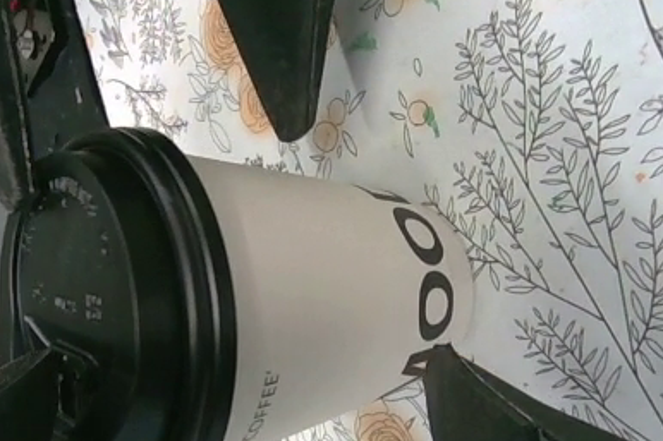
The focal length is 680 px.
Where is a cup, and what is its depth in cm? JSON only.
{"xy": [225, 306], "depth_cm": 12.9}
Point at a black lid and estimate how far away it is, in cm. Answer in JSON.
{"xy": [115, 263], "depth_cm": 13.0}
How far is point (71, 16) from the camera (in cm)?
42.4
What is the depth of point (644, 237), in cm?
16.5
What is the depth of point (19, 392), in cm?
12.5
